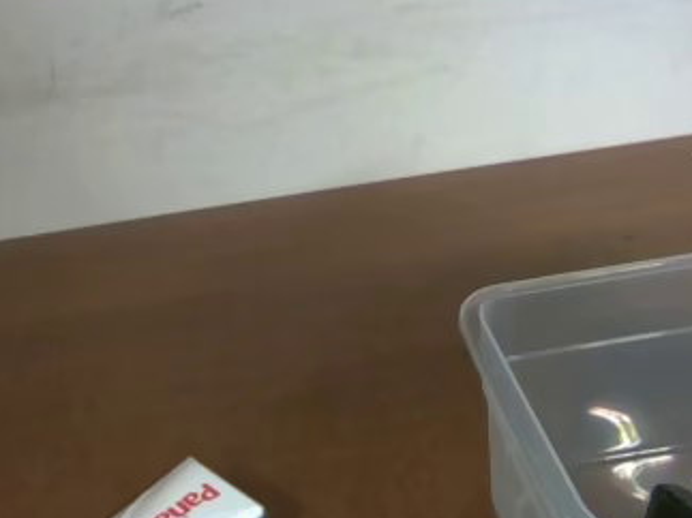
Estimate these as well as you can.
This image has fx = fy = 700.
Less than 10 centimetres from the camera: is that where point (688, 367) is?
No
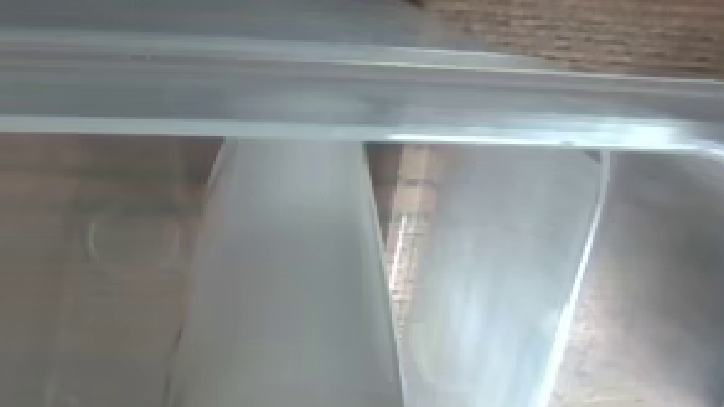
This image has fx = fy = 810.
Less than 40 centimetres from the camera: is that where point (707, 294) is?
Yes
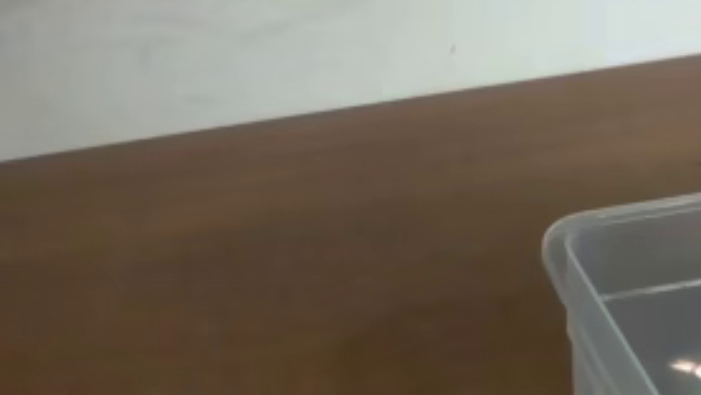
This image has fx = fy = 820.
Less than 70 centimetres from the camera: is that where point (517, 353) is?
Yes
